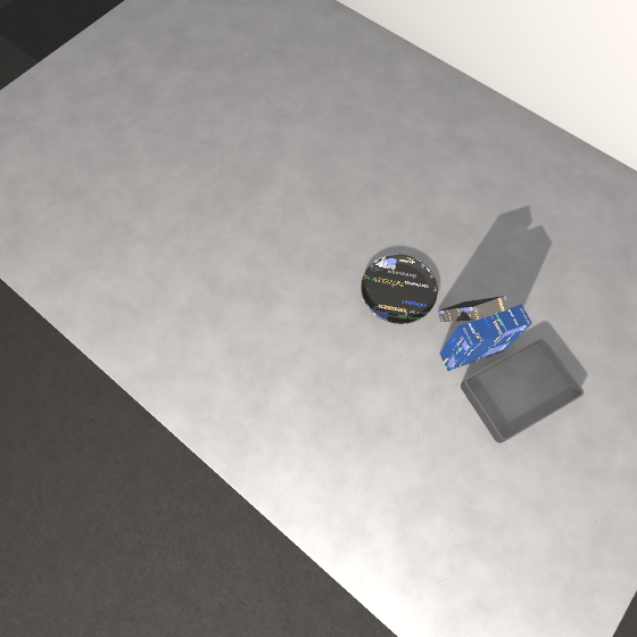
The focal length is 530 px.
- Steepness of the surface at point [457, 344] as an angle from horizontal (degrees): 90
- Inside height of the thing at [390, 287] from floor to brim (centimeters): 1.5
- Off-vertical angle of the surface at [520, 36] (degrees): 0
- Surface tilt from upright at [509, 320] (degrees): 90
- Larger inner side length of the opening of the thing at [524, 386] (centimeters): 17.3
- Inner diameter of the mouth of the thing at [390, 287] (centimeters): 14.7
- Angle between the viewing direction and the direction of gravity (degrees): 22
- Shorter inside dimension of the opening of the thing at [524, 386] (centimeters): 11.9
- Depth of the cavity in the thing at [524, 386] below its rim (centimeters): 2.8
